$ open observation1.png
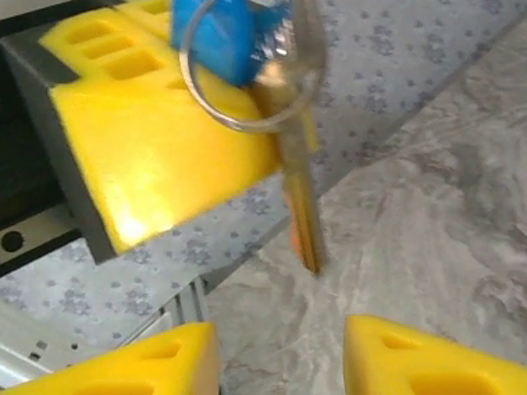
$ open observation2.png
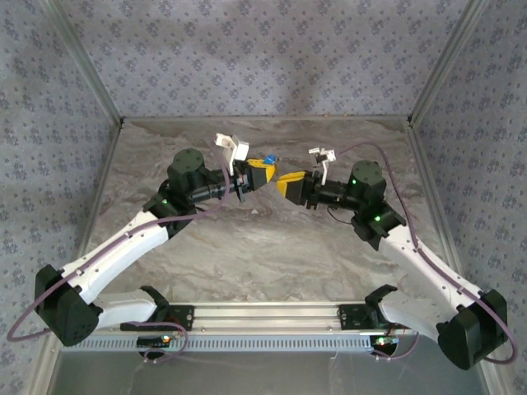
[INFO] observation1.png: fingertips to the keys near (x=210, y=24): Left by 1.2 cm, up by 5.0 cm and forward by 2.0 cm.
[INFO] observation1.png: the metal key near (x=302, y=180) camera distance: 9.4 cm.
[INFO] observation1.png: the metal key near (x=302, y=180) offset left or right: Right by 0.4 cm.
